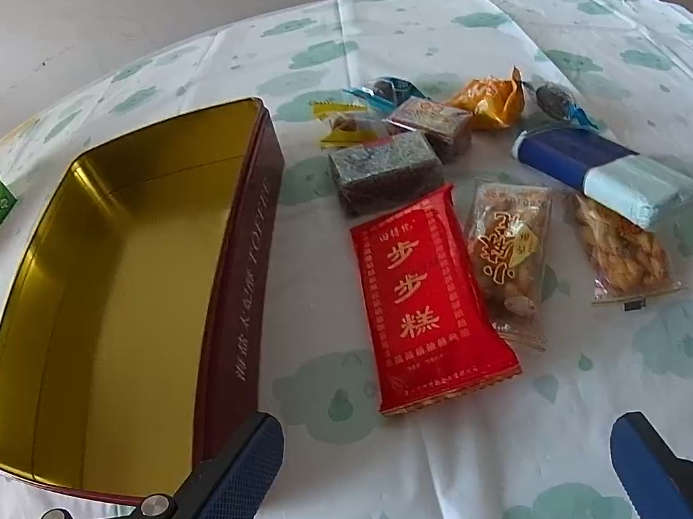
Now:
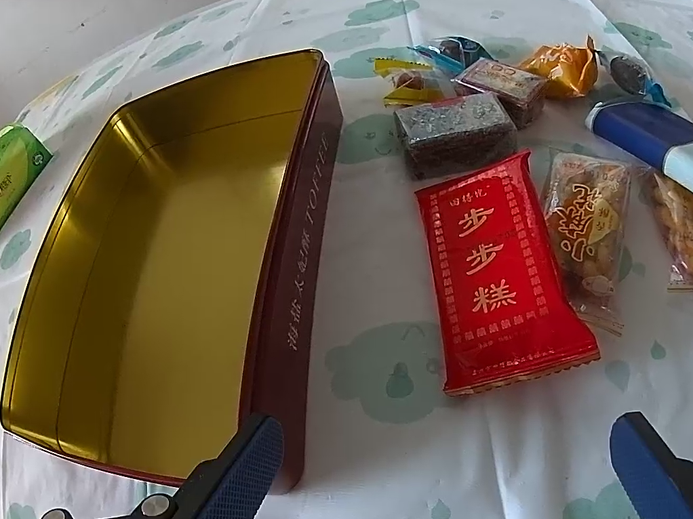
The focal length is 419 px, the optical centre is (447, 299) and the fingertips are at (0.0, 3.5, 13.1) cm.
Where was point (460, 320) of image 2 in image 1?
[390, 345]
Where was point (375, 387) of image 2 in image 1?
[319, 412]
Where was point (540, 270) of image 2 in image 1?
[461, 294]
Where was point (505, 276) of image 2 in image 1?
[429, 303]
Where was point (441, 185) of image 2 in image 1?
[372, 222]
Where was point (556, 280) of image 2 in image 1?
[476, 304]
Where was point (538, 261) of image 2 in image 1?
[459, 286]
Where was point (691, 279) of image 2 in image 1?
[615, 292]
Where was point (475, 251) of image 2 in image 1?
[402, 281]
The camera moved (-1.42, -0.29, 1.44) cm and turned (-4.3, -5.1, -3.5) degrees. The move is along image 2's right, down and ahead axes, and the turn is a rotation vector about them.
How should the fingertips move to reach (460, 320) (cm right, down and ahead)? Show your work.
Match in image 1: (390, 345)
Lens distortion: small
With the camera's turn undone = (390, 345) rotated by (4.3, 5.1, 3.5) degrees = (426, 311)
Shift in x = 426 − 460 = -34 px
Pixels from centre = 426 − 447 = -21 px
Depth = (focal length × move right − pixels from centre × move ahead) ÷ shift = (419 × (-1.42) − (-21) × 1.44) ÷ (-34) = (-594.98 − (-30.24)) ÷ (-34) = -564.74 ÷ (-34) = 16.6 cm
Right of the camera = (x − centre x) × depth ÷ focal length = (460 − 447) × 16.6 ÷ 419 = 0.5 cm
Down from the camera = (y − centre y) × depth ÷ focal length = (320 − 299) × 16.6 ÷ 419 = 0.8 cm
Offset = (right, down, depth) − fingertips = (0.5, 0.8, 16.6) − (0.0, 3.5, 13.1) = (0.5, -2.7, 3.5) cm
Between the fingers? no
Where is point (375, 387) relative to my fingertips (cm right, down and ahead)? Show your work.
Match in image 1: (319, 412)
Lens distortion: too large to triangulate
Depth by eye ≈ 17.1 cm
Right of the camera = (x − centre x) × depth ÷ focal length = (375 − 447) × 17.1 ÷ 419 = -2.9 cm
Down from the camera = (y − centre y) × depth ÷ focal length = (387 − 299) × 17.1 ÷ 419 = 3.6 cm
Offset = (right, down, depth) − fingertips = (-2.9, 3.6, 17.1) − (0.0, 3.5, 13.1) = (-2.9, 0.1, 4.0) cm
Between the fingers? no
